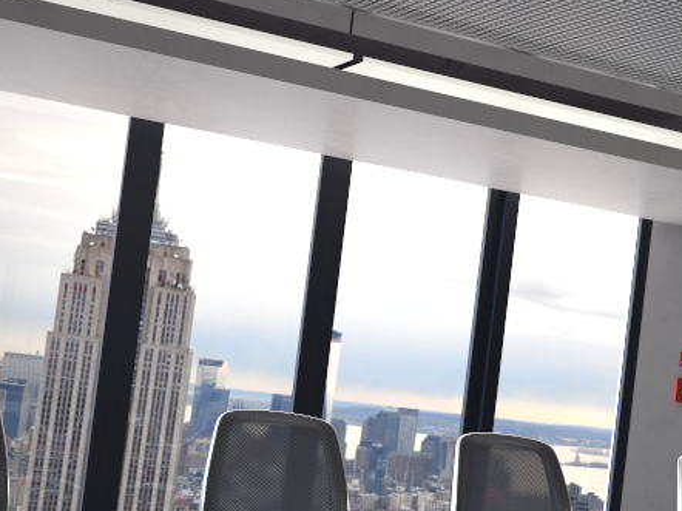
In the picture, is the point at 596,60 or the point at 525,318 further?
the point at 525,318

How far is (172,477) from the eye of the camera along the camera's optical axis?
7866mm

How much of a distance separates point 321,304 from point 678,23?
491cm

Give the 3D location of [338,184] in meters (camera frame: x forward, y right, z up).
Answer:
(8.29, -0.01, 0.42)

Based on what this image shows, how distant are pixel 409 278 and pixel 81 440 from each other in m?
2.19

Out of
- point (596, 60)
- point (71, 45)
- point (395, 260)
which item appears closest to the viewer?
point (596, 60)

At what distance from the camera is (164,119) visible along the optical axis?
755cm

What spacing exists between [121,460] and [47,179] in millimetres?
1585

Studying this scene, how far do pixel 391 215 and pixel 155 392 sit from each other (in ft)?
5.88

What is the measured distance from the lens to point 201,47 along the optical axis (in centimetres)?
596

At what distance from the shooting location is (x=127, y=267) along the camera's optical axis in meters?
7.79

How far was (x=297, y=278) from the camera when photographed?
8.19m

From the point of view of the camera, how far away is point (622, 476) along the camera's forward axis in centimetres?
897

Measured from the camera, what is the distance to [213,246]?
8.00m

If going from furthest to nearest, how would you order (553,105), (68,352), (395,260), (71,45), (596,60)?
(395,260), (68,352), (71,45), (553,105), (596,60)

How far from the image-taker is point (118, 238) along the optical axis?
7.77 m

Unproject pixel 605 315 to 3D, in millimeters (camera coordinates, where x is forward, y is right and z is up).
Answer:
(8963, 1753, -396)

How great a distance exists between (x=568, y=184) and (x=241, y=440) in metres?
3.99

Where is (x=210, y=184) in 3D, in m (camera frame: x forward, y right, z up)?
(8.00, -0.73, 0.40)

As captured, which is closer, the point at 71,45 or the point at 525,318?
the point at 71,45

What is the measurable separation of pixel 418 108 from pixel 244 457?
2.47m

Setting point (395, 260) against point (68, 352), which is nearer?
point (68, 352)

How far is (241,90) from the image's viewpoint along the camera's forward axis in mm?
6429
